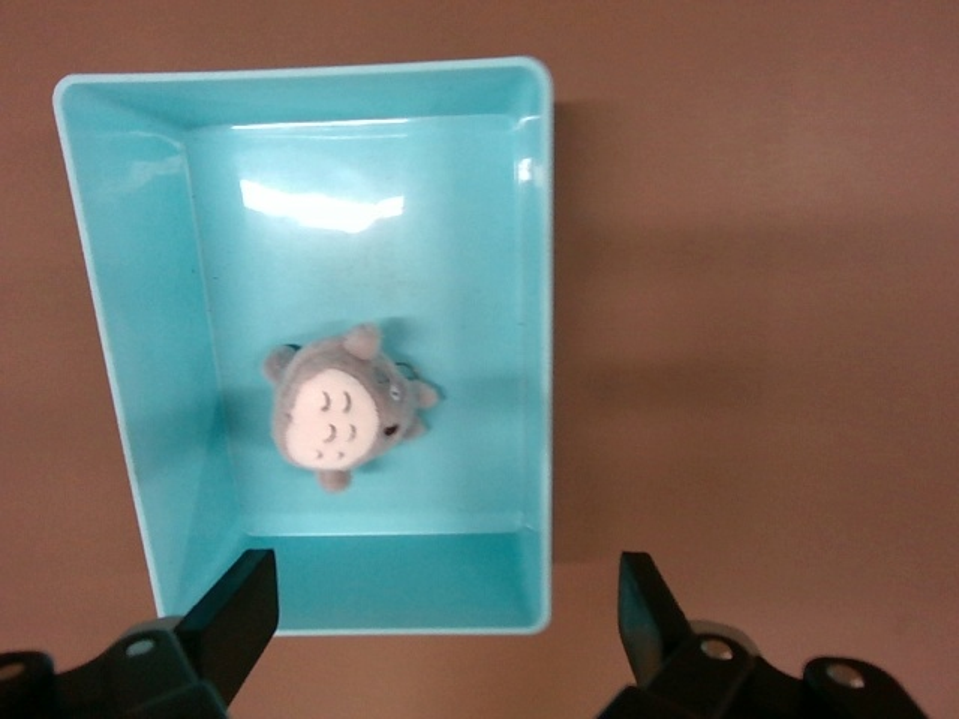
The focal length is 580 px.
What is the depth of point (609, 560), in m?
0.456
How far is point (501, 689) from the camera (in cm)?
49.0
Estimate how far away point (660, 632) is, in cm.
11.5
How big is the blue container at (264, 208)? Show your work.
Physical size ≈ 32.2 cm
Edges: (301, 71), (320, 632)
Apparent size = sqrt((320 - 301)^2 + (632 - 71)^2) = 561 px
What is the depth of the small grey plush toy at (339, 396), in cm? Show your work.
Physical size ≈ 8.7 cm
Edges: (275, 443), (390, 361)
Apparent size = sqrt((390 - 275)^2 + (443 - 361)^2) = 141 px
Depth = focal length * physical size / apparent size = 580 * 8.7 / 141 = 35.8 cm
